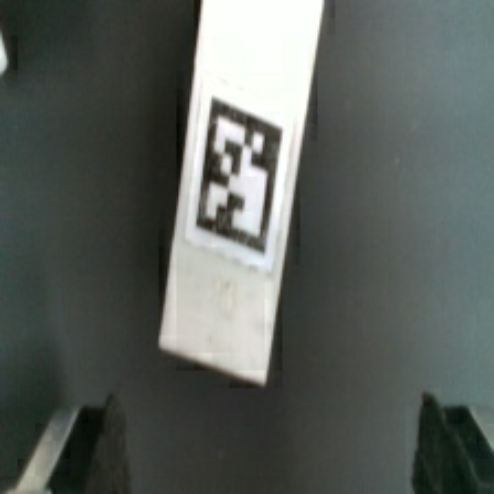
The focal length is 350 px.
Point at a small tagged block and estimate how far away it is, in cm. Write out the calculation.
Location: (254, 58)
Opposite edges: (181, 176), (292, 193)
Size in pixels = sqrt((292 - 181)^2 + (193 - 176)^2) = 112 px
Actual size: about 2.9 cm
Distance = focal length * actual size / size in pixels = 350 * 2.9 / 112 = 9.1 cm
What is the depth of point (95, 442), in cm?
7.0
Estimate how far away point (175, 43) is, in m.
0.12
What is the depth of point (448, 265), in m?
0.13
